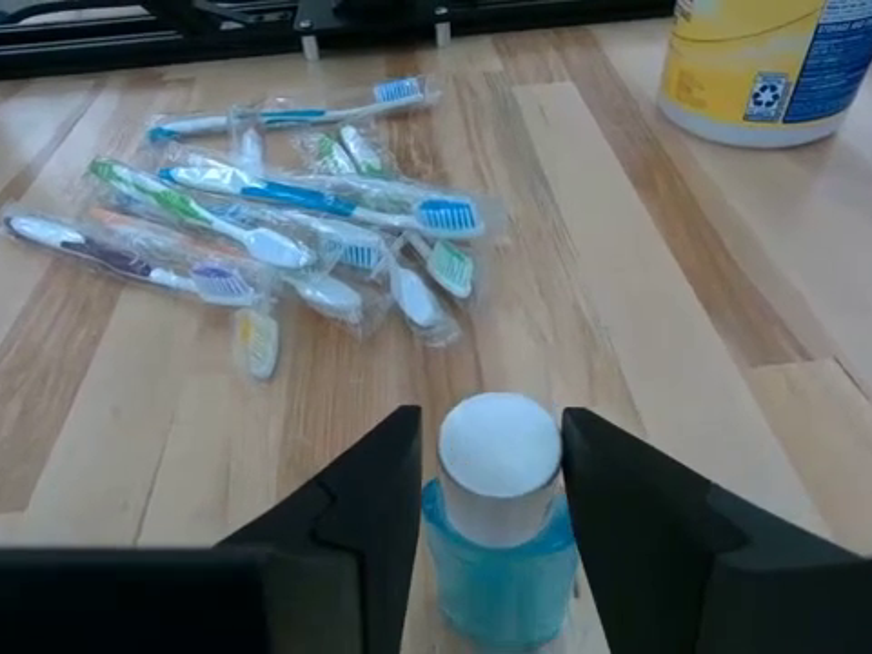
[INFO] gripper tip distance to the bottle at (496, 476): 9 millimeters
